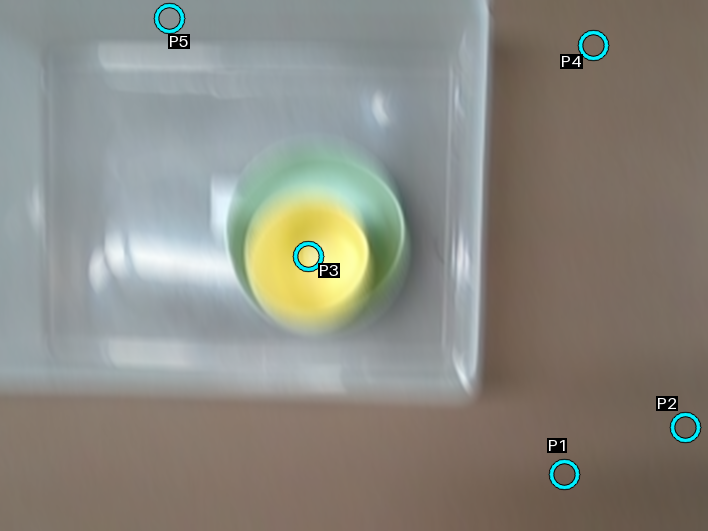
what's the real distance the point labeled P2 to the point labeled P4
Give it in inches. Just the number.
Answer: 11.0
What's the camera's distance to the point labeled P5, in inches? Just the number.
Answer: 21.9
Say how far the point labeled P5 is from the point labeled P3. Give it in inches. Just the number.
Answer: 7.0
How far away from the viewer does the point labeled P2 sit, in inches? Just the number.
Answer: 22.6
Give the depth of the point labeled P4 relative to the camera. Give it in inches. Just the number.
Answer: 23.4
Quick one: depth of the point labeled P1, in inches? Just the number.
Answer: 22.8
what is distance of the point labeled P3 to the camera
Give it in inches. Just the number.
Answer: 21.0
